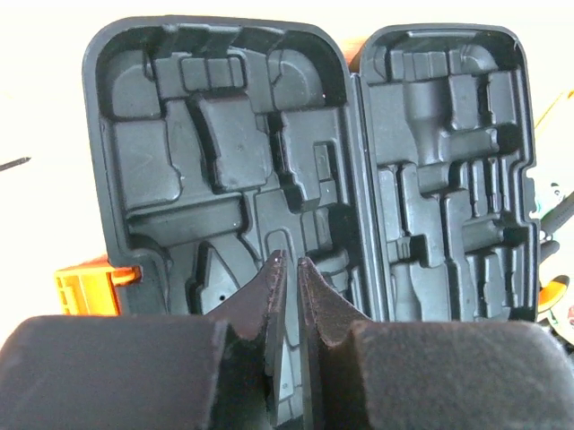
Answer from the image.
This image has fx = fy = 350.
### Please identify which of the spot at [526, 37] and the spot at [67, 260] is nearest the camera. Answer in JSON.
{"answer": "spot at [67, 260]"}

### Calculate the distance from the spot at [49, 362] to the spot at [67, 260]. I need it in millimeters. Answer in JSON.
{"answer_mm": 176}

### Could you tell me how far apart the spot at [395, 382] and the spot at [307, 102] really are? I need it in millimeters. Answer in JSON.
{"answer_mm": 213}

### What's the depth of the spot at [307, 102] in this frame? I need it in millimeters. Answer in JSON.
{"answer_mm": 224}

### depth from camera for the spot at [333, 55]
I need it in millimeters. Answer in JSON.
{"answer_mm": 206}

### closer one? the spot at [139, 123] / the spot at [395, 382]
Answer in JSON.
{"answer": "spot at [395, 382]"}

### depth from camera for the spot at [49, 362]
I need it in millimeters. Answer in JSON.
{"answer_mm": 31}

